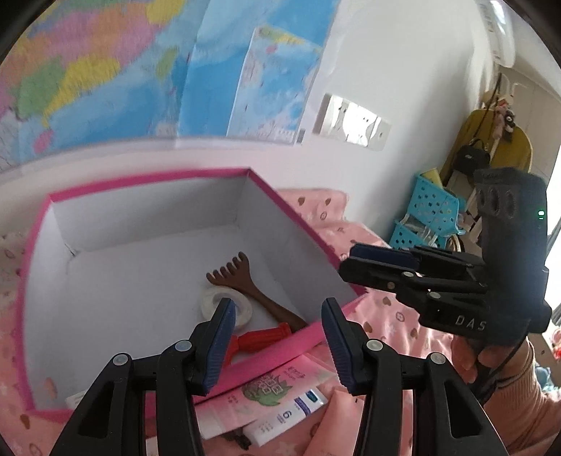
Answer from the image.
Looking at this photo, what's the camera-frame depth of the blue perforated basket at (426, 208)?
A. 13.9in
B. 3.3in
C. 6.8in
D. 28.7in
D

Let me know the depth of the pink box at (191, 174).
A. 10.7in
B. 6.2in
A

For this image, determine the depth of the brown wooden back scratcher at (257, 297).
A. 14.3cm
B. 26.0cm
B

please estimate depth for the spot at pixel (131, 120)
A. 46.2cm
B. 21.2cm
B

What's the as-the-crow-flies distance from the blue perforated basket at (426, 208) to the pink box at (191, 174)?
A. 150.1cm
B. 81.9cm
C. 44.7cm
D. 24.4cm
B

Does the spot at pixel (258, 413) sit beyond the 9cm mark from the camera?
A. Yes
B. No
A

